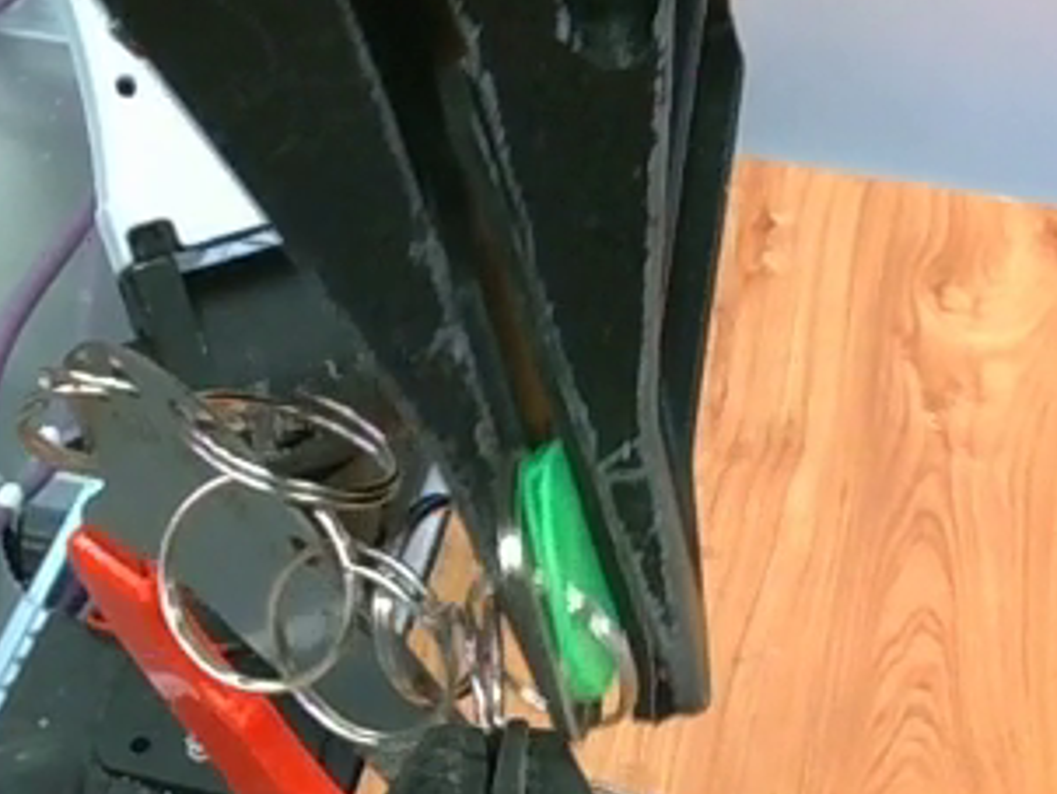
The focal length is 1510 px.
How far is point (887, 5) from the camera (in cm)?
62.9
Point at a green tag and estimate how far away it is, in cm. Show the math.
Position in the image: (575, 585)
Opposite edges: (539, 451), (603, 698)
Size in pixels = √((603 − 539)² + (698 − 451)²) = 255 px
Actual size ≈ 2.4 cm
Depth = focal length × actual size ÷ size in pixels = 1510 × 2.4 ÷ 255 = 14.2 cm
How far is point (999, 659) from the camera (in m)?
0.499
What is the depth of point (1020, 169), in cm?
67.0
